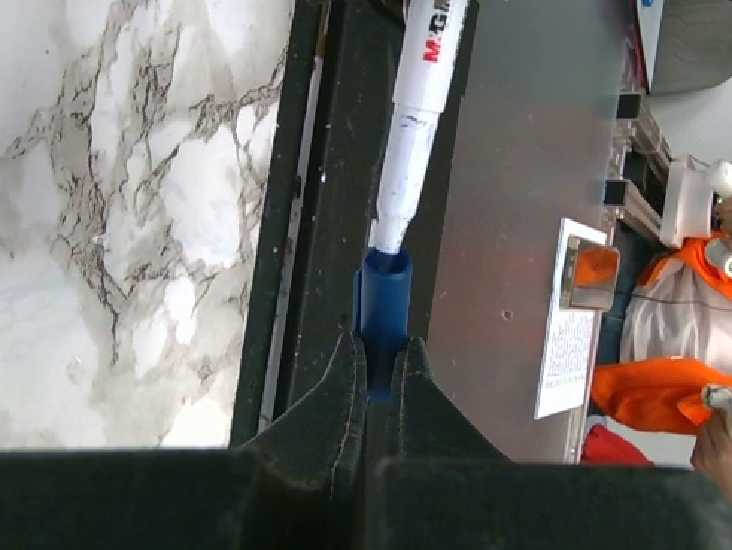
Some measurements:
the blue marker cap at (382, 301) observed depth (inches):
5.0
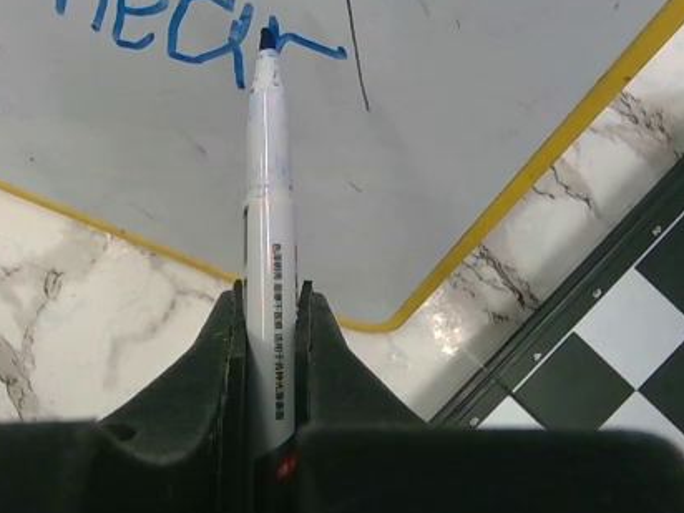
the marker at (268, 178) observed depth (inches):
4.6
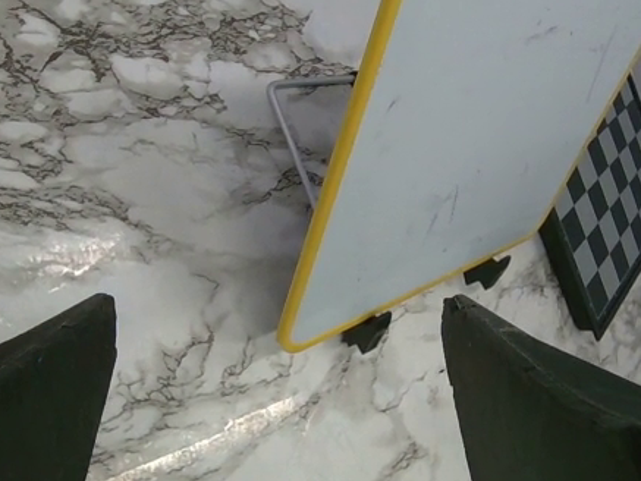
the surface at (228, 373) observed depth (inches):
12.1
